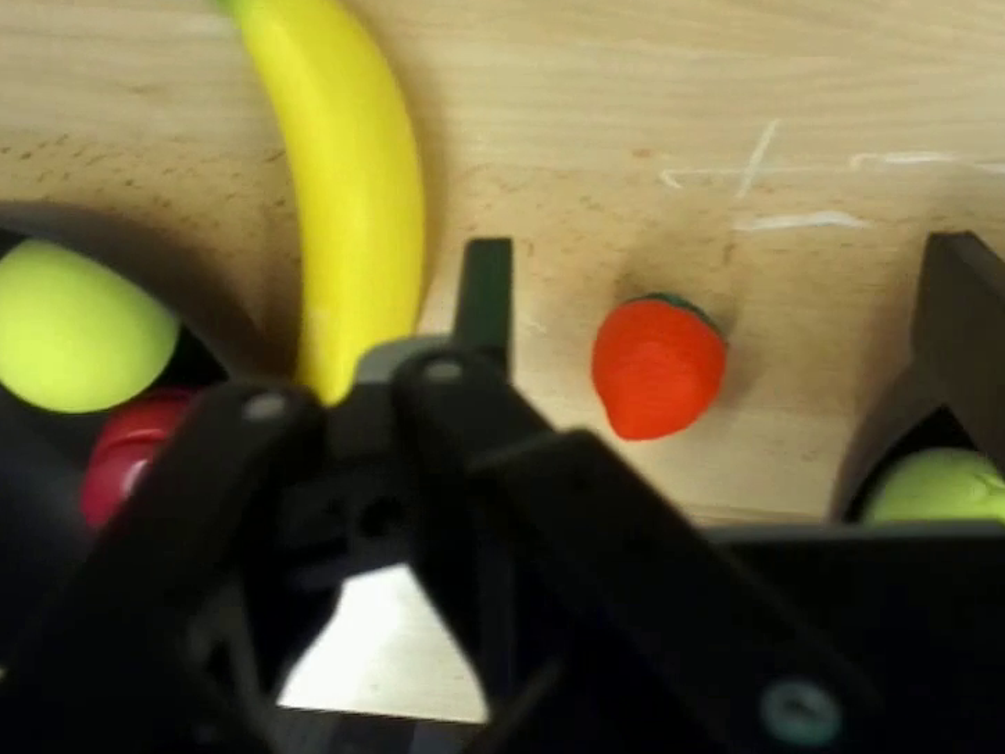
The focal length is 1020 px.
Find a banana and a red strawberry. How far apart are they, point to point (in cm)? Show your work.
Banana: pixel (353, 165), depth ≈ 30.7 cm
Red strawberry: pixel (657, 370), depth ≈ 32.2 cm
Offset in the image plane ≈ 11.2 cm
Depth offset = 32.2 − 30.7 = 1.5 cm
Straight-line distance = √(offset in the image plane² + depth offset²) = √(11.2² + 1.5²) = 11.3 cm
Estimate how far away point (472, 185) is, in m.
0.346
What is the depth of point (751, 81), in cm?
32.2
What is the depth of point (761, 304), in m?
0.349
